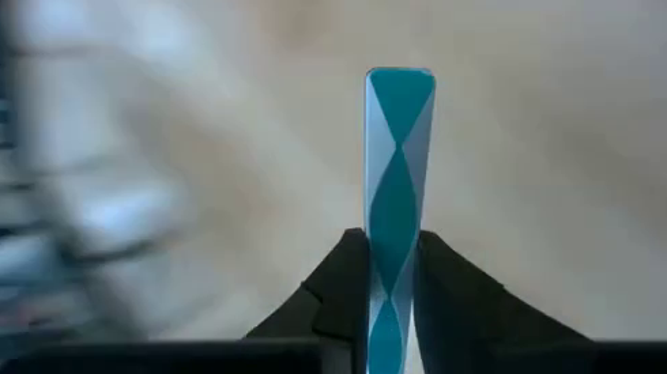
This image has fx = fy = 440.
distance camera the thin teal-and-white patterned strip located at 398,215
(Unit: centimeters)
=> 8.9 cm
Measure the thin teal-and-white patterned strip located at 398,215 to the surface at 547,12, straight line. (Unit: centimeters)
=> 7.4 cm
What distance separates the surface at 354,112 from the surface at 410,212? (Unit: centimeters)
=> 9.0 cm
Nearer to camera: the surface at 354,112, or the surface at 135,242?
=> The surface at 354,112
The surface at 410,212 vs the surface at 547,12, which is nearer the lens?
=> The surface at 410,212
